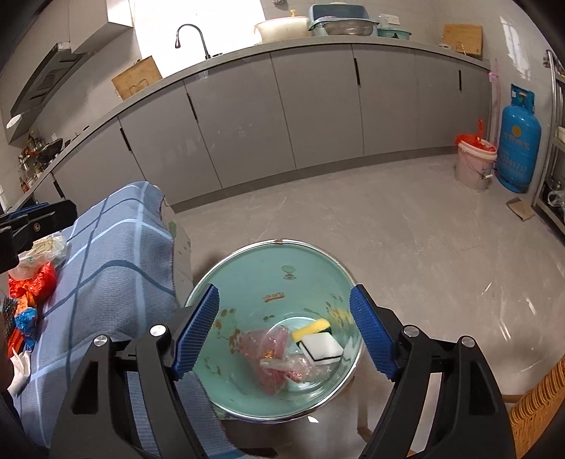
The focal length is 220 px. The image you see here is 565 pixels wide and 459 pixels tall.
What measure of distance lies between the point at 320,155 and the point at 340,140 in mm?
143

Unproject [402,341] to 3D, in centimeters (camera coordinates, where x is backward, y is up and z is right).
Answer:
(-6.3, -4.0, 4.3)

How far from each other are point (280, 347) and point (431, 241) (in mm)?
699

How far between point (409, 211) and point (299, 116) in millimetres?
693

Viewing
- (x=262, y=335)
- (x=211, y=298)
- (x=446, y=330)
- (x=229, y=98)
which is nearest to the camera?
(x=211, y=298)

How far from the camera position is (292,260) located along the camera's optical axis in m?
0.299

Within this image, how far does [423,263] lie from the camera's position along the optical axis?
65.4cm

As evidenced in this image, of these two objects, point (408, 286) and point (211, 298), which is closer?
point (211, 298)

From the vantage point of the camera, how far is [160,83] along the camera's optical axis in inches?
29.08

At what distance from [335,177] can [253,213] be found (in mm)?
497

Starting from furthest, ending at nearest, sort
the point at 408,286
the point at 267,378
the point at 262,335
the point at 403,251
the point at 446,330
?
the point at 403,251
the point at 408,286
the point at 446,330
the point at 262,335
the point at 267,378

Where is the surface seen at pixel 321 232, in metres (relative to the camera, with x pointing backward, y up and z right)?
(-0.883, -0.002, 0.157)

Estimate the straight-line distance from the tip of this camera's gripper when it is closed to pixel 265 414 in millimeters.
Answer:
150

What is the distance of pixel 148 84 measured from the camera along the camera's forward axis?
101.1 cm

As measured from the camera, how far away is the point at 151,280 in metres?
0.221

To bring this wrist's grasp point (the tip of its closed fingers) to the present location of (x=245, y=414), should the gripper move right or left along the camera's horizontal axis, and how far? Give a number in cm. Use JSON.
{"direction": "left", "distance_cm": 3.8}

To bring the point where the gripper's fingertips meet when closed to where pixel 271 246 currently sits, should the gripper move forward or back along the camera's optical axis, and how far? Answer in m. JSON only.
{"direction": "forward", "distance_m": 0.158}

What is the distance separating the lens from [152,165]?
1019 millimetres

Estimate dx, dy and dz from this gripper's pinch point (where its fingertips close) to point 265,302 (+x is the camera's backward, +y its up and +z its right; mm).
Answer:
(-238, -86, -31)

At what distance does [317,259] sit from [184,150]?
1.033 m

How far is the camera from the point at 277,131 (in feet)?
3.327

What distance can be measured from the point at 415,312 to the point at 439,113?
4.053 feet

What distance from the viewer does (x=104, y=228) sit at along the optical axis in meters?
0.264

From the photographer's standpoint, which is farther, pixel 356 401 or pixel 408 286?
pixel 408 286

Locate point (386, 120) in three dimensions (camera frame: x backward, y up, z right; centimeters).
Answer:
(-100.8, 62.3, 57.7)

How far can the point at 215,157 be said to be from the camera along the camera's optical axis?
106.3cm

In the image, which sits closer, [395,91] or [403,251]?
[403,251]
